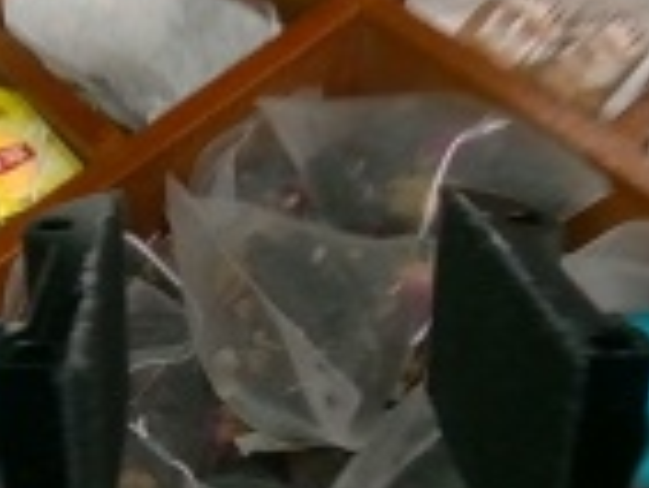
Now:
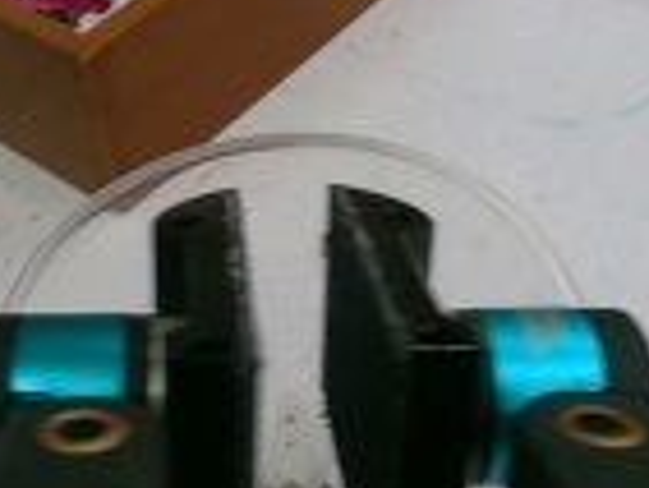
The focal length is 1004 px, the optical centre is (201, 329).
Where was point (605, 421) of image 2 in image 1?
on the gripper
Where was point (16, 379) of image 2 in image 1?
on the gripper
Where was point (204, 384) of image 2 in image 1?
on the gripper
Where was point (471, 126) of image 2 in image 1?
out of view
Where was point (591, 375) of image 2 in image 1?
on the gripper
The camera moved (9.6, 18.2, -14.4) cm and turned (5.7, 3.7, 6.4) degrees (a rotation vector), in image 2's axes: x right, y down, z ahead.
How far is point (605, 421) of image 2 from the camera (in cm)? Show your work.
Match in image 1: it moves with the camera, so can't triangulate
Depth ≈ 7.7 cm
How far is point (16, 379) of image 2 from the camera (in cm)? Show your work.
Match in image 1: it moves with the camera, so can't triangulate
Depth ≈ 8.8 cm
